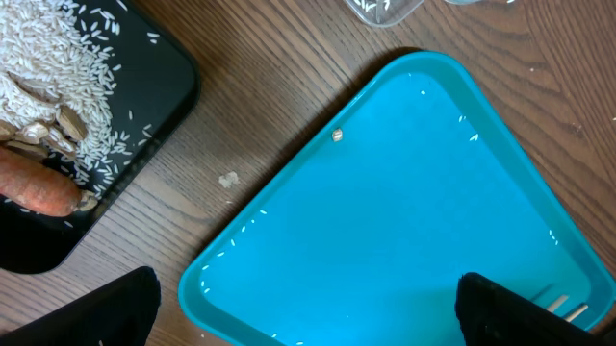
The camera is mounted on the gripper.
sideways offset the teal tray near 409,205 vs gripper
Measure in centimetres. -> 9.0 cm right
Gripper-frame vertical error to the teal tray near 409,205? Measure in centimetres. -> 7.6 cm down
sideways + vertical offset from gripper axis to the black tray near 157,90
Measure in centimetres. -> 10.2 cm left, then 3.0 cm up
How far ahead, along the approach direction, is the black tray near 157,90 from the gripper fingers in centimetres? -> 14.4 cm
